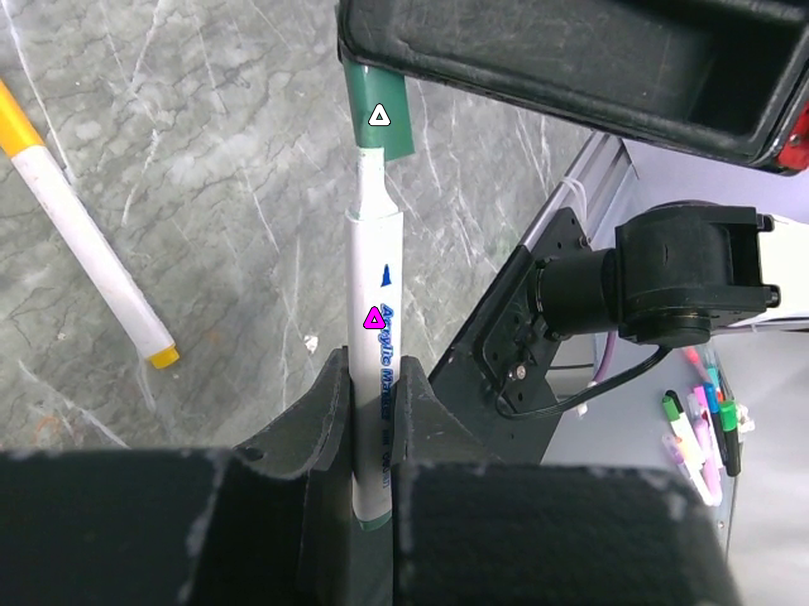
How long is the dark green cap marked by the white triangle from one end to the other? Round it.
2 cm

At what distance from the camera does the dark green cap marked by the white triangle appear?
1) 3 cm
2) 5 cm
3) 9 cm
3

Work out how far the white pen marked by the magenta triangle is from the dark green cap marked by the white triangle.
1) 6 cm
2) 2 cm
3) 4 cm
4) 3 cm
3

